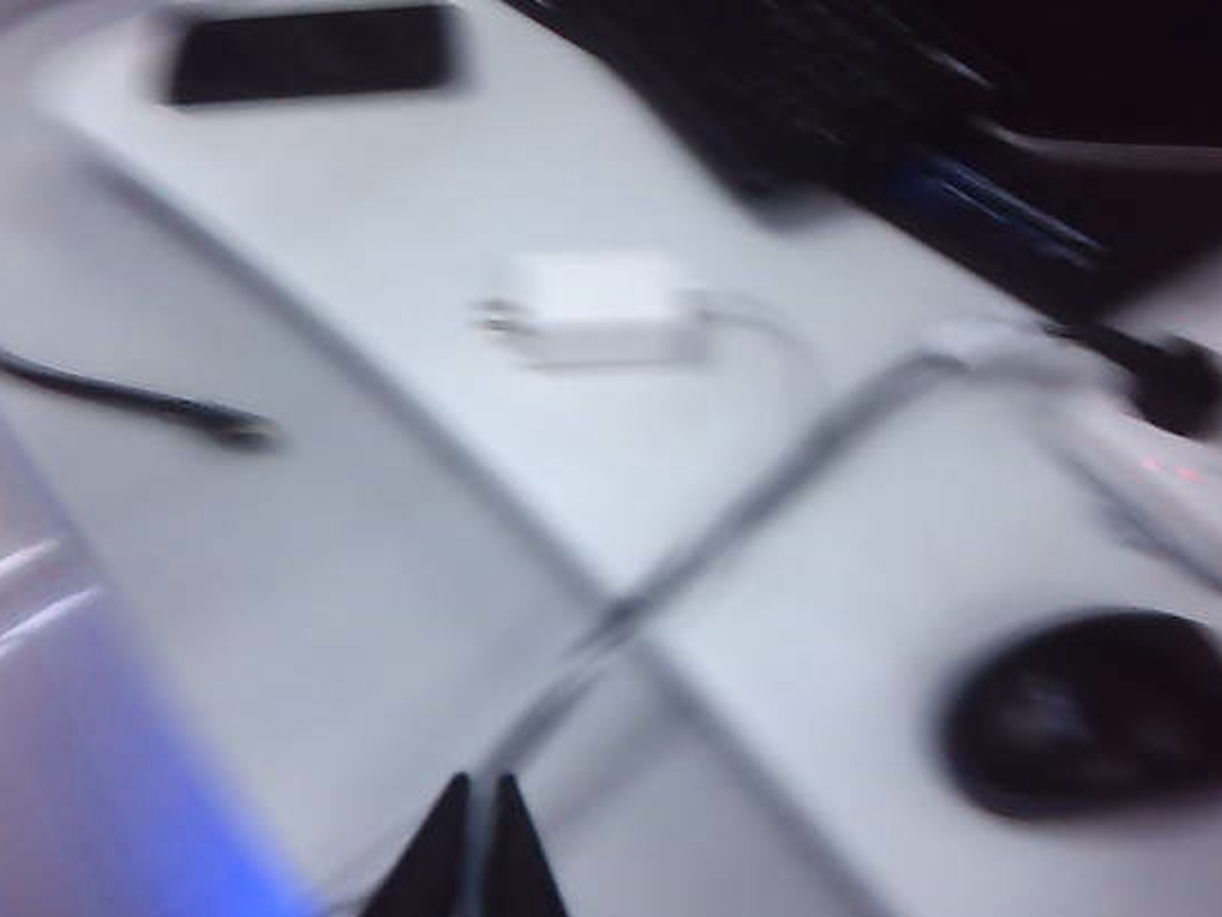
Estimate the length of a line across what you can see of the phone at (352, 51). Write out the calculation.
Physical size ≈ 15.5 cm
Endpoints: (171, 62), (453, 45)
Size in the image = √((453 - 171)² + (62 - 45)²) = 283 px
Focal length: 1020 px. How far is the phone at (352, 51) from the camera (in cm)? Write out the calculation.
Depth = focal length × physical size / size in the image = 1020 × 15.5 / 283 = 55.9 cm
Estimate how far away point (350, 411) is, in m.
0.480
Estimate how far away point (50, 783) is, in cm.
36.6
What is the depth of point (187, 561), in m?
0.425
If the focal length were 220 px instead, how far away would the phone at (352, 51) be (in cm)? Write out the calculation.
Depth = focal length × physical size / size in the image = 220 × 15.5 / 283 = 12.0 cm
